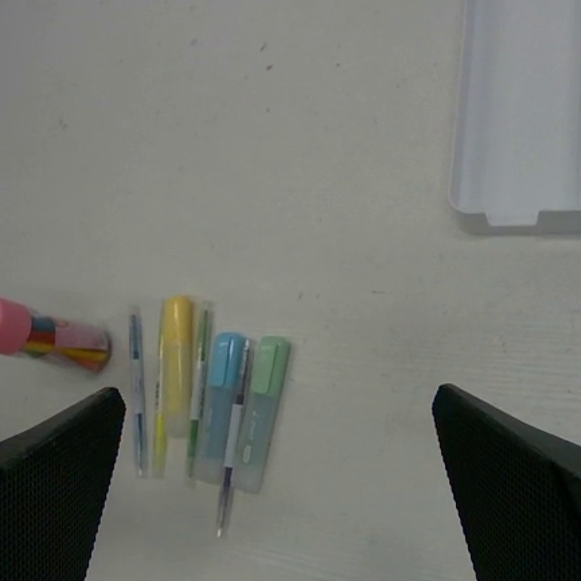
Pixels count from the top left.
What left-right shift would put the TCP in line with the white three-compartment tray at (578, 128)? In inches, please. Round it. 8 in to the right
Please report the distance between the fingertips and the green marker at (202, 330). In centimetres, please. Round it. 31 cm
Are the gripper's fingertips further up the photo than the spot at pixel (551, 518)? yes
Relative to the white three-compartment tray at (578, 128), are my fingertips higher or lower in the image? lower
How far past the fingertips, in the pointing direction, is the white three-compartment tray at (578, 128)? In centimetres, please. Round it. 25 cm
